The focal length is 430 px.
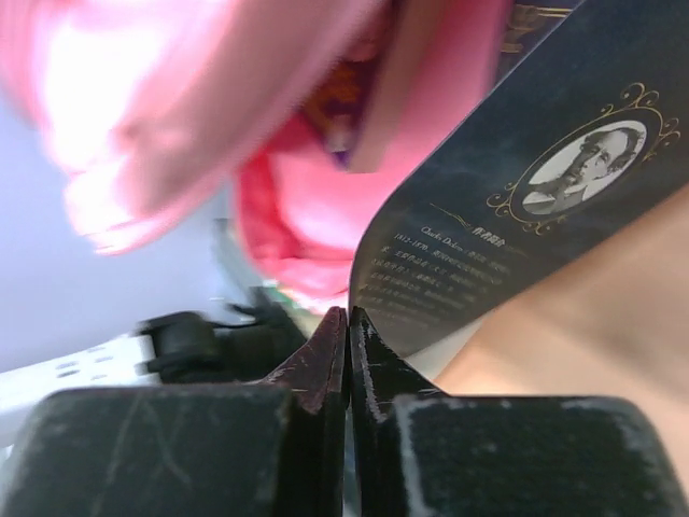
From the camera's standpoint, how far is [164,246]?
0.683m

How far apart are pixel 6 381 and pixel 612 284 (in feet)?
1.516

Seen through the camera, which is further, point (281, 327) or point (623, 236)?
point (281, 327)

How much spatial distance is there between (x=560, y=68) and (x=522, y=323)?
13.7cm

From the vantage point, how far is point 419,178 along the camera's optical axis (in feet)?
0.451

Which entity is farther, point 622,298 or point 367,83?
point 367,83

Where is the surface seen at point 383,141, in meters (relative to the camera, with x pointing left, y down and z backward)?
(-0.017, -0.068, -0.232)

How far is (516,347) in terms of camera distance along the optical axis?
0.227 metres

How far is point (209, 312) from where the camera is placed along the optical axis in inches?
30.69

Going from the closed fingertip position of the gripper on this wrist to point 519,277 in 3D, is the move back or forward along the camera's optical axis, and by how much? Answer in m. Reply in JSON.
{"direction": "forward", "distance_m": 0.039}

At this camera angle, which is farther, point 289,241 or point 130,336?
point 130,336

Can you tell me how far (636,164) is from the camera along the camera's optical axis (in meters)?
0.150

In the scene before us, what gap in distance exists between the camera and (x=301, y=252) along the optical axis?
306 millimetres

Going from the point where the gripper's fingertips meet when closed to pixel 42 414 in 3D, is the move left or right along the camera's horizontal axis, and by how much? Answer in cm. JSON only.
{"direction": "left", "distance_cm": 2.3}

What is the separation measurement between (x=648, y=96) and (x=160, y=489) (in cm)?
16.3

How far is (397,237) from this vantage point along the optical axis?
149 millimetres

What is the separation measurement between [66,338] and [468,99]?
72.3 centimetres

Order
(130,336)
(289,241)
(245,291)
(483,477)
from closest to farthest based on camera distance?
(483,477) → (289,241) → (130,336) → (245,291)

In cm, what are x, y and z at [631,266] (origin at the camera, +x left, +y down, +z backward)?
(-11.7, 0.1, -17.6)

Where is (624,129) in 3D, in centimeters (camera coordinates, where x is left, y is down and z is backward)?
(-9.0, -4.5, -13.9)

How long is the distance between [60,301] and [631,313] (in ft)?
2.384

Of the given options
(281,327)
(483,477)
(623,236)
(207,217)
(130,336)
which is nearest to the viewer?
(483,477)

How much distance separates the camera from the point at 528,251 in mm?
176

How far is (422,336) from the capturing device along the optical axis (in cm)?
19.7

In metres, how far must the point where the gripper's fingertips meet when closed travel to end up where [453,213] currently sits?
0.052

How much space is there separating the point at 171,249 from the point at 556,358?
0.631 m

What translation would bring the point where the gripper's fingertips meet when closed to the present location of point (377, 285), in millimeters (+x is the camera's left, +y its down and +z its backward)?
(-10, -10, -11)
